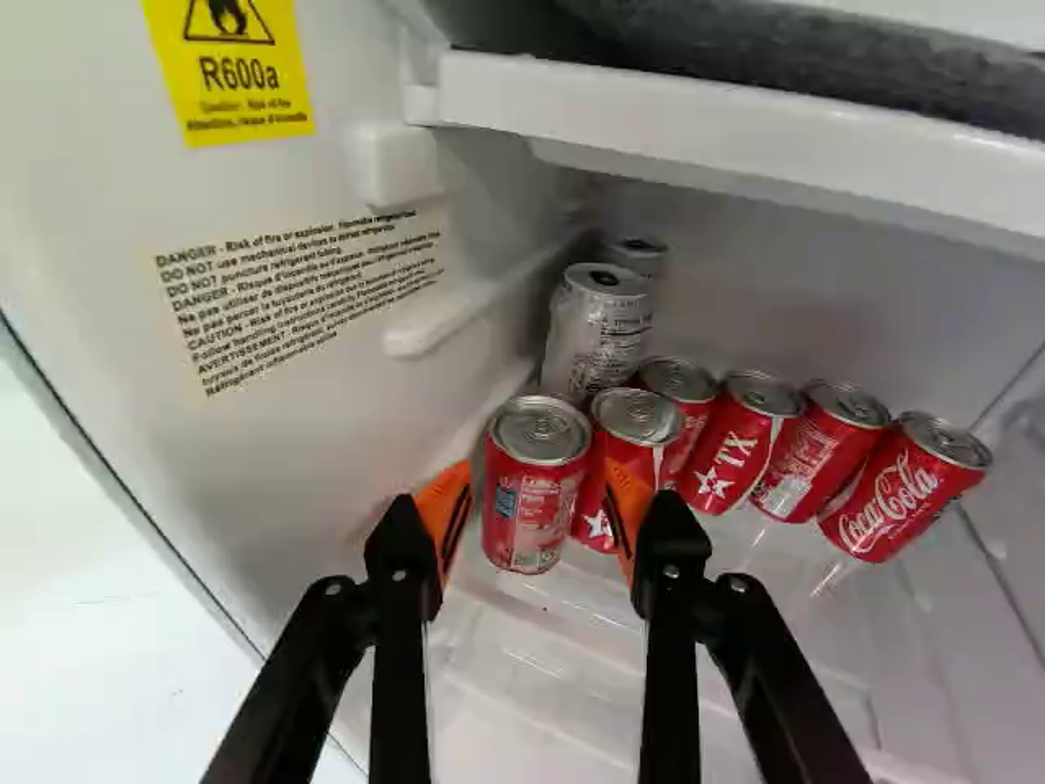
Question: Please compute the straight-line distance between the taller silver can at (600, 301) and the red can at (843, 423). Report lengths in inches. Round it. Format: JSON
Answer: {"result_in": 7}

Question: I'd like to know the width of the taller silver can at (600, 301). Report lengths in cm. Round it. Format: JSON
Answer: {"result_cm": 6}

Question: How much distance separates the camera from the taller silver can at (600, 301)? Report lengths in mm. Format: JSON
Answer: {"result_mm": 227}

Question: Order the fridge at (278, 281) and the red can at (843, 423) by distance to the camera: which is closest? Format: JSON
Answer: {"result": "fridge"}

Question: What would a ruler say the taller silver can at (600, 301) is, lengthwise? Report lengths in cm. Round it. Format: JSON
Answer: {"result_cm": 9}

